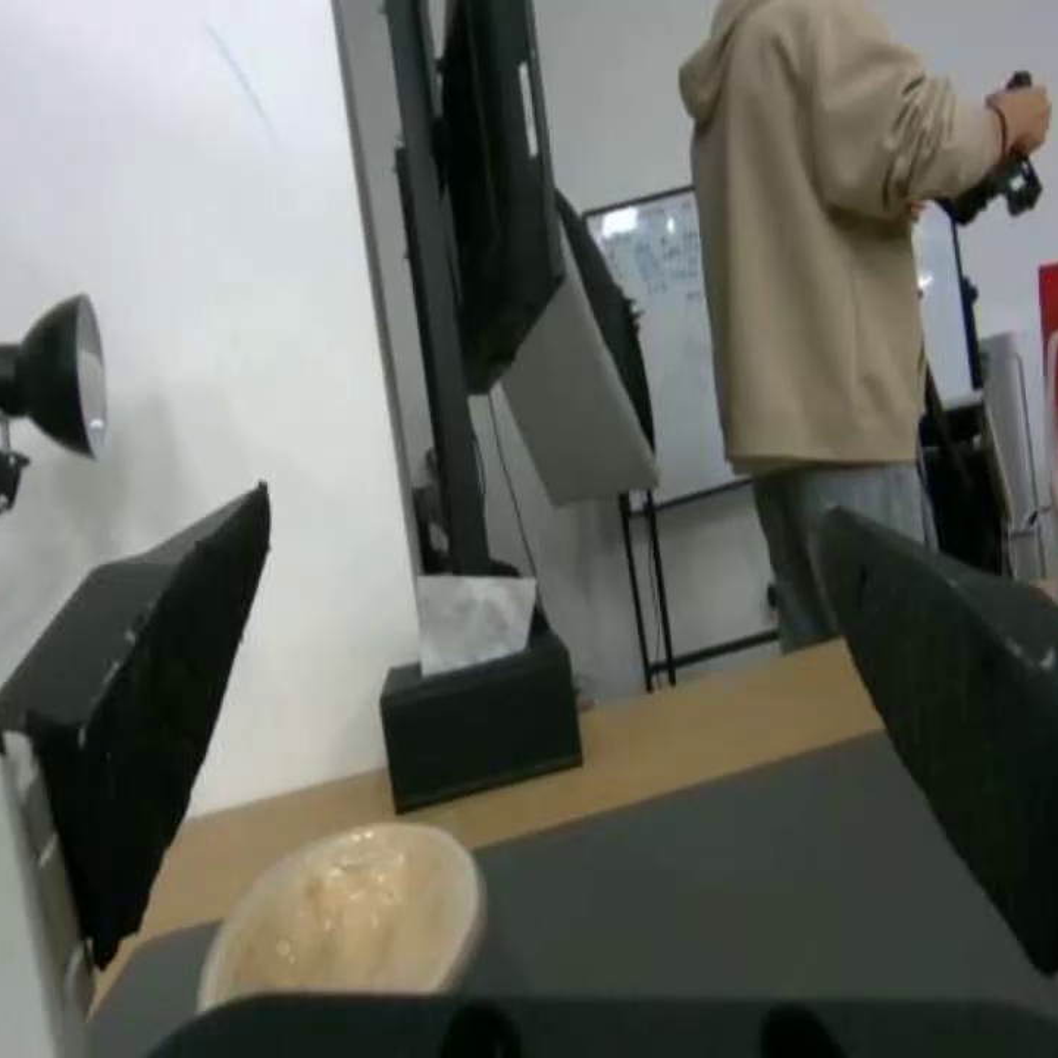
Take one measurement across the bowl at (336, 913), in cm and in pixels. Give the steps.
True size ≈ 15.7 cm
Opposite edges: (222, 923), (486, 901)
Size in the image = sqrt((486 - 222)^2 + (923 - 901)^2) = 265 px
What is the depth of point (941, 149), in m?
1.091
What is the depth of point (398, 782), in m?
0.729
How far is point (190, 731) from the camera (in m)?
0.104
